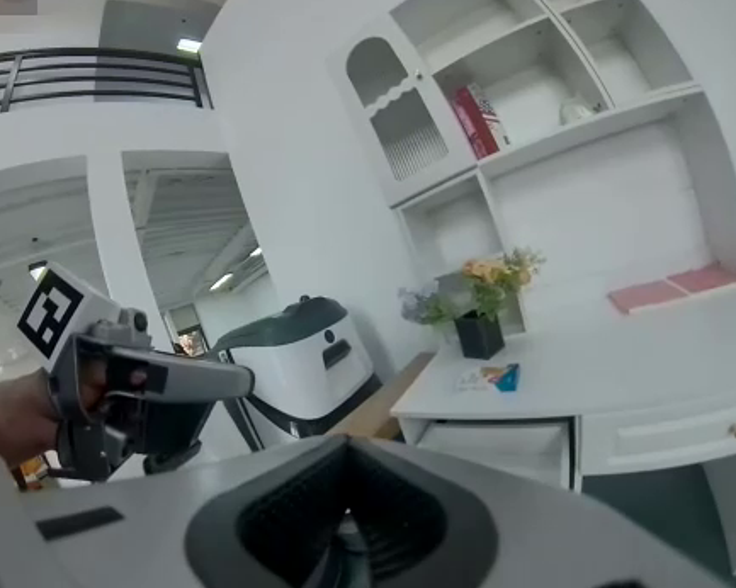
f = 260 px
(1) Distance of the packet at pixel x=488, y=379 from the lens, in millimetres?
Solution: 513 millimetres
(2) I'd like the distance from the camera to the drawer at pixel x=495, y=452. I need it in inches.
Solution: 21.1 inches
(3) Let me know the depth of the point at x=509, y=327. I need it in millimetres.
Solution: 719 millimetres
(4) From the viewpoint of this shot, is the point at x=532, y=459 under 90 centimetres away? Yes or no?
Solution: yes
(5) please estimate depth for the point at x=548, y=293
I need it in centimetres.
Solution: 80.8 centimetres
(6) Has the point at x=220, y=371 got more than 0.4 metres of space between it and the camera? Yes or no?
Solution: no
